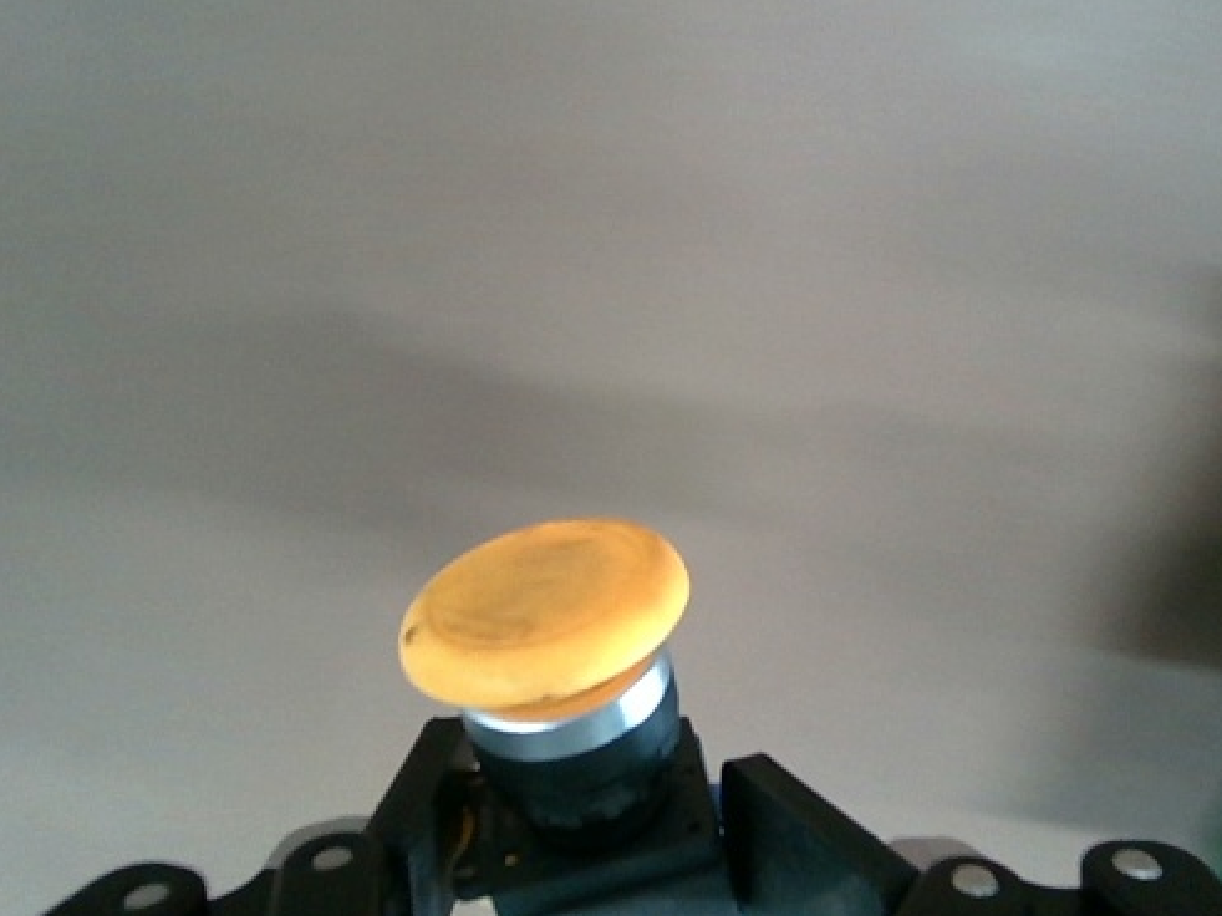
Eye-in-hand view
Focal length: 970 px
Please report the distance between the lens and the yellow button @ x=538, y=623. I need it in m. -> 0.111
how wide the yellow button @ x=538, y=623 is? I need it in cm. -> 3.3
